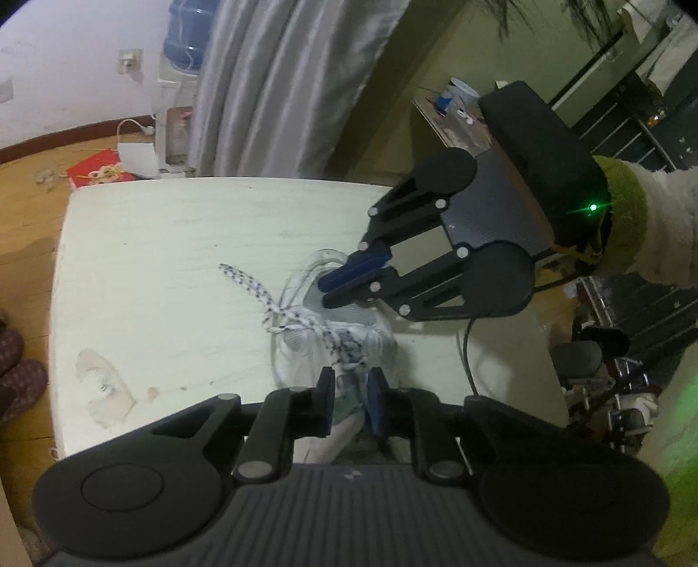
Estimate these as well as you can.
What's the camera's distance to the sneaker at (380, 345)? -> 8.7 inches
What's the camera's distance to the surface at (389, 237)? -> 8.9 inches
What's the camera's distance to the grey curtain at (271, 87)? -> 25.7 inches
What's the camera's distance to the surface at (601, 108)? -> 46.1 inches
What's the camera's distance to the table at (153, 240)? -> 9.7 inches
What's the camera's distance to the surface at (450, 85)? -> 30.7 inches
